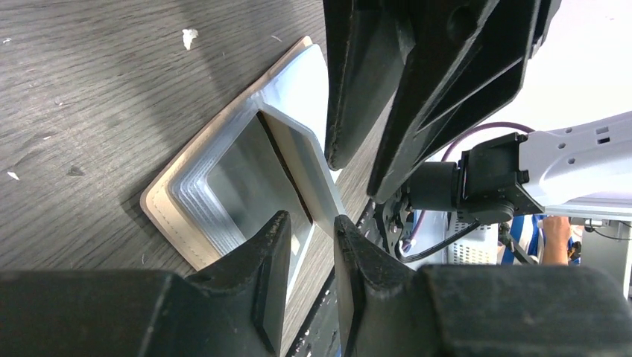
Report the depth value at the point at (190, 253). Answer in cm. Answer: I'd estimate 13.3 centimeters.
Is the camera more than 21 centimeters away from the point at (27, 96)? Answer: nope
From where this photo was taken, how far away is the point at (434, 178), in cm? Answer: The depth is 38.1 centimeters.
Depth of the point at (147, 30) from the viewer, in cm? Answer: 12.1 centimeters or so.
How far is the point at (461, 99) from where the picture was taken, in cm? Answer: 12.4 centimeters or so.
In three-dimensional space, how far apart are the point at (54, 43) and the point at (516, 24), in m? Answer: approx 0.148 meters
